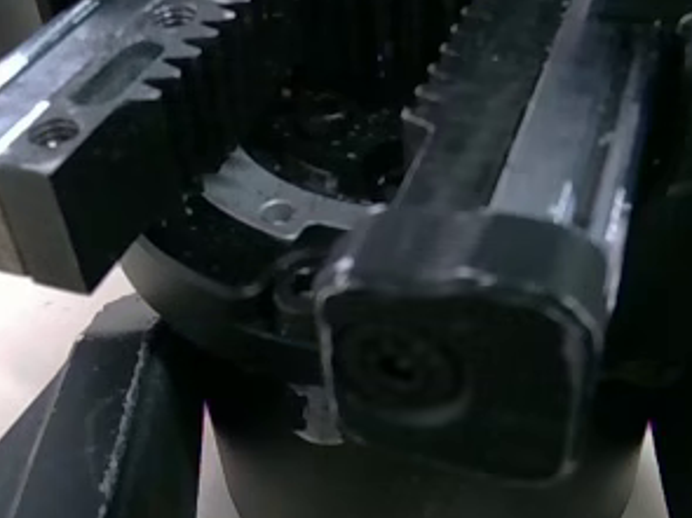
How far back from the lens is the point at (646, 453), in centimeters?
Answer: 10.6 centimeters.
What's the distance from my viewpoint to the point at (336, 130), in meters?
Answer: 0.073 meters.
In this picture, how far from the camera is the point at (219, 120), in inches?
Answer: 2.5 inches.
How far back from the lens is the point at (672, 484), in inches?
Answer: 3.2 inches.
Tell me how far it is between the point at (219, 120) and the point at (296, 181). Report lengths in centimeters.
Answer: 0.8 centimeters.
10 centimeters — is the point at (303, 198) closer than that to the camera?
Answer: Yes.
